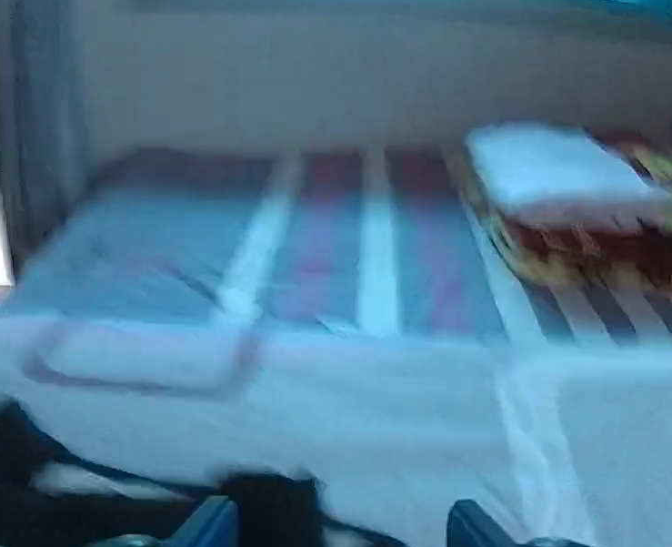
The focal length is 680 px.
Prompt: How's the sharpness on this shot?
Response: Poor, quite blurry.

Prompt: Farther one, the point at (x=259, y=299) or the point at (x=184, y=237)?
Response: The point at (x=184, y=237).

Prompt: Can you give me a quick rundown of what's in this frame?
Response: A bed or similar flat surface with a striped cover sits against a plain wall, with a folded patterned bundle and a white item on top at the right. Dark, out-of-focus material is at the lower left, and two gripper tips poke in at the bottom edge. There's a curtain-like strip along the left side.

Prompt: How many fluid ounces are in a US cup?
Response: 8 US fluid ounces

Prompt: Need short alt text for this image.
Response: Blurry wrist-camera view of a bed-like surface with a striped cover and a folded bundle on it.

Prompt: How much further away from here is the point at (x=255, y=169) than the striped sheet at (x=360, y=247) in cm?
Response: 42.1 centimeters.

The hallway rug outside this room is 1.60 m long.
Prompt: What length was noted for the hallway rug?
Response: The hallway rug is 1.60 m long.

